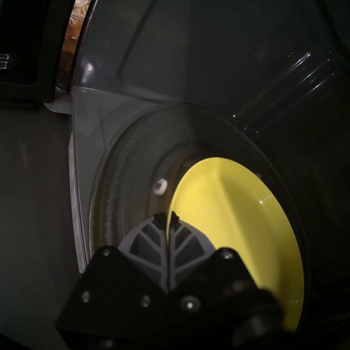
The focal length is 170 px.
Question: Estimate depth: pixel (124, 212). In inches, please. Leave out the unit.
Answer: 4.9

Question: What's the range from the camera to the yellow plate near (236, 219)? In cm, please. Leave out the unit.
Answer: 19.4

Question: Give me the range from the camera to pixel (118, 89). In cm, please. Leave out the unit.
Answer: 18.4

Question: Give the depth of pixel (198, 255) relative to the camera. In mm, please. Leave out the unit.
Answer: 83

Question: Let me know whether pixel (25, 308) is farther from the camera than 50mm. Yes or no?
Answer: yes

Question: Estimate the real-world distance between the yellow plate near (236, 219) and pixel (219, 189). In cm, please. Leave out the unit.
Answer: 3.9

